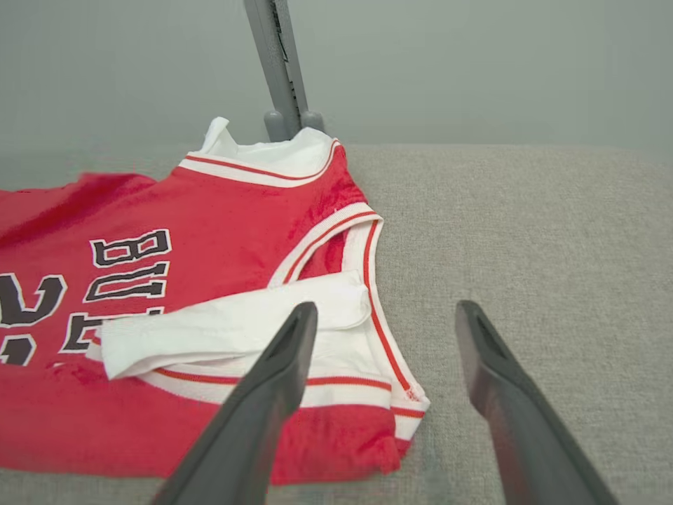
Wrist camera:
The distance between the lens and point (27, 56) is 0.69m.
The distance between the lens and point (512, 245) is 0.23m.
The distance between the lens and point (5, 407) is 0.18m.
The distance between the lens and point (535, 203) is 0.26m.
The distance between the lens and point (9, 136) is 0.84m.
